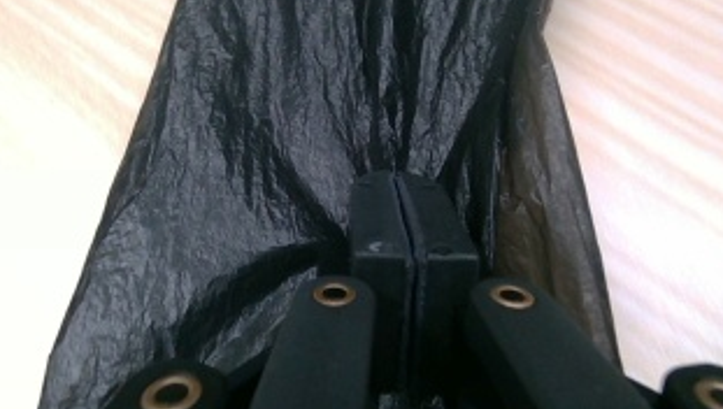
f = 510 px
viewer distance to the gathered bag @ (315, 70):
11.7 centimetres
